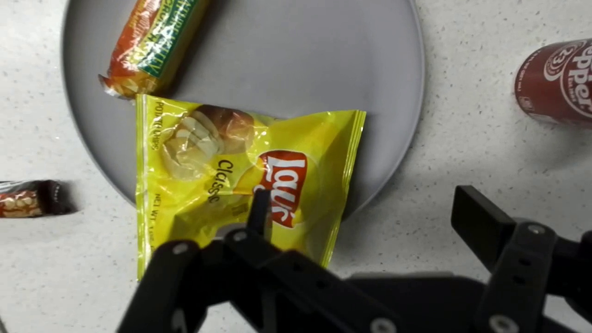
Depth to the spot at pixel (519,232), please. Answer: Approximately 10.8 centimeters.
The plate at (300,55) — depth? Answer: Approximately 25.4 centimeters.
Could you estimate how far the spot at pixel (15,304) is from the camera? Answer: Approximately 31.8 centimeters.
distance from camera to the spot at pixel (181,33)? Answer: Approximately 22.9 centimeters.
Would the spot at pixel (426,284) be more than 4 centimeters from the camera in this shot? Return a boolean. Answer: True
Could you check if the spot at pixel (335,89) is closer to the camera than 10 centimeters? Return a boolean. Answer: False
